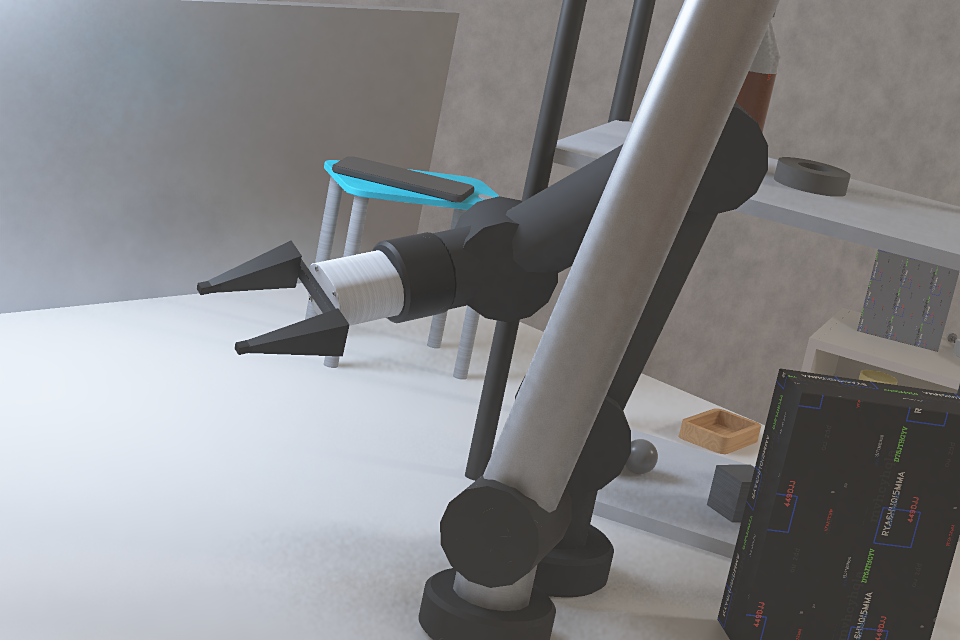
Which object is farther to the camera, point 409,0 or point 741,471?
point 409,0

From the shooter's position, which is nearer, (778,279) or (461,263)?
(461,263)

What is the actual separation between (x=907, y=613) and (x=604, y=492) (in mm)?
356

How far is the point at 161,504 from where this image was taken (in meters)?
1.746

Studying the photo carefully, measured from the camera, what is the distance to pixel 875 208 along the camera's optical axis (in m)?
1.895

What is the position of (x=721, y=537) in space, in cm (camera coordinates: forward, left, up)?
(189.7, -22.6, -20.3)

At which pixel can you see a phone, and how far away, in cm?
[403,179], 219.4 cm

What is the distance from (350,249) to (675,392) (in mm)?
448

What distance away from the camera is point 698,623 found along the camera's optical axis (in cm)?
172.7

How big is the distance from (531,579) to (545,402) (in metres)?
0.155

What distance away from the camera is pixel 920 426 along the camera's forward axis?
64.94 inches

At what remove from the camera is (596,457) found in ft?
5.558

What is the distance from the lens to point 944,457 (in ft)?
5.451

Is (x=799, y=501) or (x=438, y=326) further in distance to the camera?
(x=438, y=326)

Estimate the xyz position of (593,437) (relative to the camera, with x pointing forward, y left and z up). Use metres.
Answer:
(1.689, -0.094, -0.098)

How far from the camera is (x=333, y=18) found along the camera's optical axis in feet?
7.861

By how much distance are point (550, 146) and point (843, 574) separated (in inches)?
18.78

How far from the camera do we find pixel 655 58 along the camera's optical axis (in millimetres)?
4504
